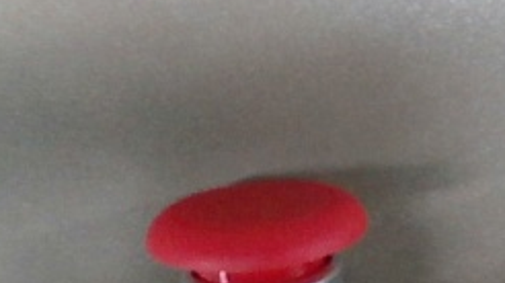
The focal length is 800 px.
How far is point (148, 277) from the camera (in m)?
0.163
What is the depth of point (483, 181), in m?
0.157
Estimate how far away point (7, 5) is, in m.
0.154
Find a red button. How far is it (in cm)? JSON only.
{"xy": [253, 236], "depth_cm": 13.6}
